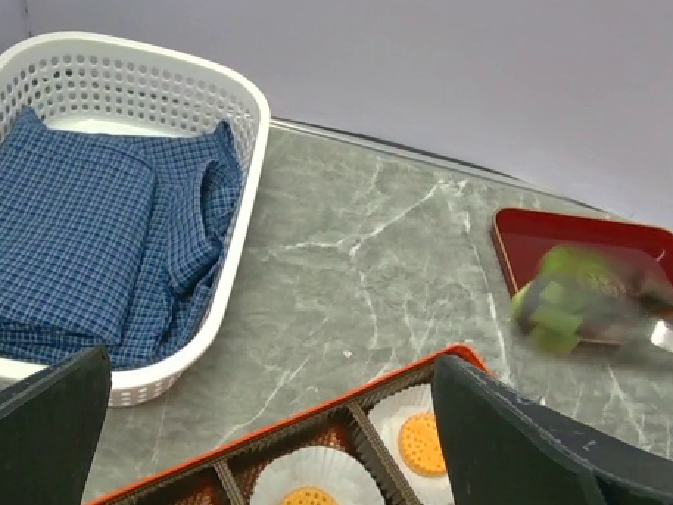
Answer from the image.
[request] Which of the point at (580, 175) and the point at (555, 399) is at the front, depth-wise? Use a full sentence.
[reply] Of the point at (580, 175) and the point at (555, 399), the lower depth value goes to the point at (555, 399).
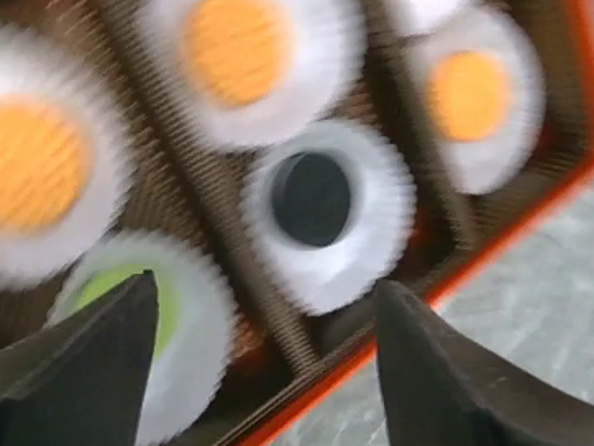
[request] Which of the point at (414, 309) and the point at (94, 195) is at the front, depth-wise? Use a full sentence.
[reply] Of the point at (414, 309) and the point at (94, 195), the lower depth value goes to the point at (414, 309).
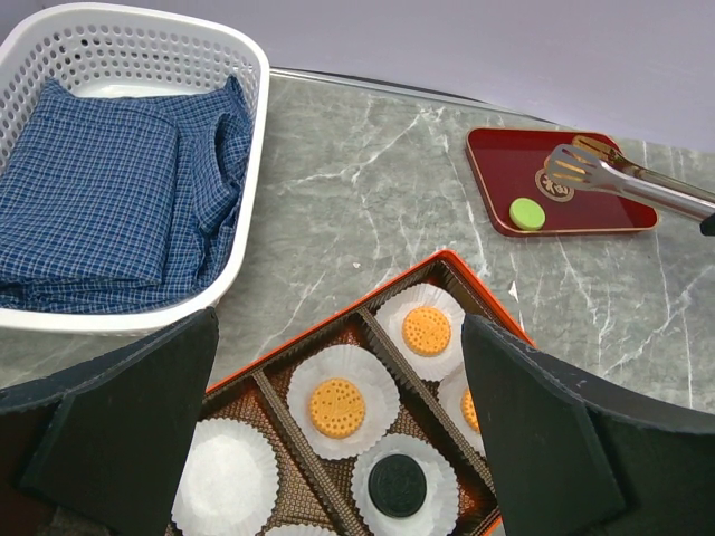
[request] Which of the point at (44, 127) and the point at (96, 458) is at the front, depth-wise? Use a full sentence.
[reply] Of the point at (44, 127) and the point at (96, 458), the lower depth value goes to the point at (96, 458).
